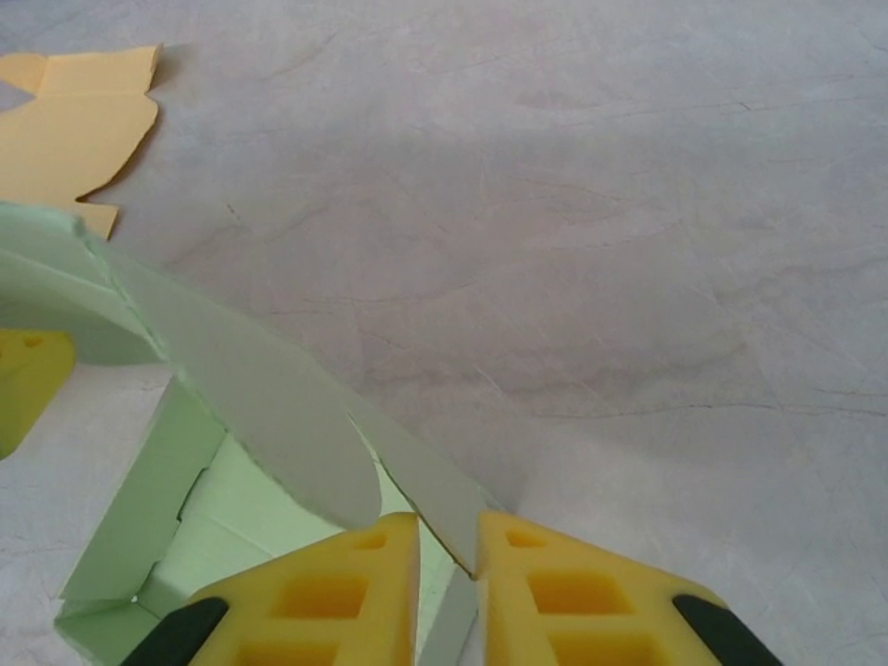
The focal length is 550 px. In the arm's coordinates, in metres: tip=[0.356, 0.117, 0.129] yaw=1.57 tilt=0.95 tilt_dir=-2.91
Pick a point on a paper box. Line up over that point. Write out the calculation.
Paper box: pixel (214, 486)
Going straight down, the gripper lands at: (548, 570)
Gap right in the image ≈ -0.150 m
Gap up in the image ≈ 0.039 m
Image right, in the arm's axes = (cos(yaw), sin(yaw)) = (cos(1.57), sin(1.57)) = (0.001, 1.000)
Image up, in the arm's axes = (-sin(yaw), cos(yaw)) = (-1.000, 0.001)
Move = gap right · image right + gap up · image up = -0.150 · (0.001, 1.000) + 0.039 · (-1.000, 0.001) = (-0.039, -0.150) m
New position = tip + move = (0.356, 0.117) + (-0.039, -0.150) = (0.317, -0.033) m
Distance to move = √((-0.039)² + (-0.150)²) = 0.155 m
Lined up to begin with (within 0.02 m)? 0.155 ≥ 0.02, so no
